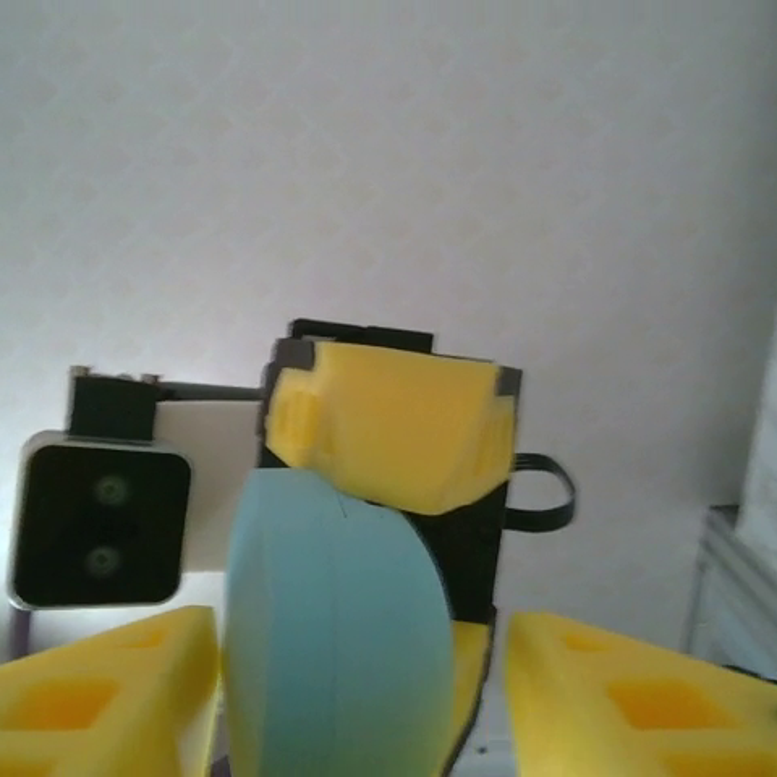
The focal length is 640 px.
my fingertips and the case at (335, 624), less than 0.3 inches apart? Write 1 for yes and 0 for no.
0
